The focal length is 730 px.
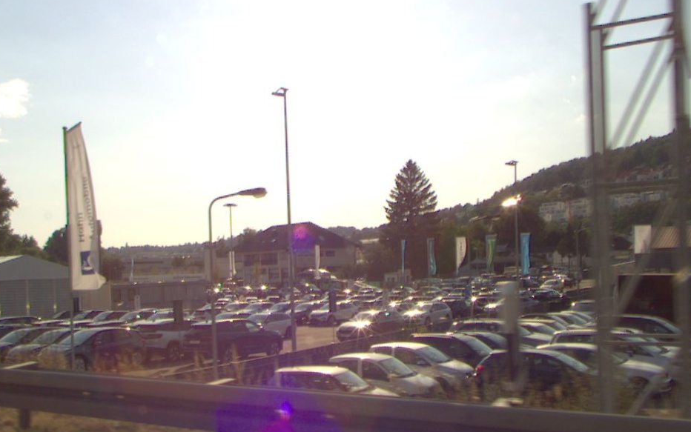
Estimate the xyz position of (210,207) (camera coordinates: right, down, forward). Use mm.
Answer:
(-3364, -183, 17917)

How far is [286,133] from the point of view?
2828cm

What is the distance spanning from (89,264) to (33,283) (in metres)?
42.1

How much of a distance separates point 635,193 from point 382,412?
1319cm

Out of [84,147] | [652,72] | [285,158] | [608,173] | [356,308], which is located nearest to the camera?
[652,72]

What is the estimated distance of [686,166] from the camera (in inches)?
187

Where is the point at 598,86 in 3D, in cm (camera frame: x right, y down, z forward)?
(166, -81, 505)

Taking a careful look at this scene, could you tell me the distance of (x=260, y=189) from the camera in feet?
58.1

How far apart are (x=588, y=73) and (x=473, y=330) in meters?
24.1

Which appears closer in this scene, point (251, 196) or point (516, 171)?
point (251, 196)

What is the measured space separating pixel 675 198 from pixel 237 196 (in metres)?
14.0

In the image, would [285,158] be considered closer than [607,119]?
No

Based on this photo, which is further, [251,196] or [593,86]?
[251,196]

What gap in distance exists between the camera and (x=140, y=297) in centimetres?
5464

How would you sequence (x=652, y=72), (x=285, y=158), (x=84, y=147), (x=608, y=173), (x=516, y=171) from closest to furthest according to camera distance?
(x=652, y=72) < (x=608, y=173) < (x=84, y=147) < (x=285, y=158) < (x=516, y=171)

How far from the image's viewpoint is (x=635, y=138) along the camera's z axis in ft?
17.7

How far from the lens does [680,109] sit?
15.7ft

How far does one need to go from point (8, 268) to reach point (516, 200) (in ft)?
124

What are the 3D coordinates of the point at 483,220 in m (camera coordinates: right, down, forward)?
(5.86, 0.25, 32.11)

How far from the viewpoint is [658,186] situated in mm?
4810

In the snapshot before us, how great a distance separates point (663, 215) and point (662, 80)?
1.12 meters

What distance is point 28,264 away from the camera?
182 ft

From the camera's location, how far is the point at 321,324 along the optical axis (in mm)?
53283
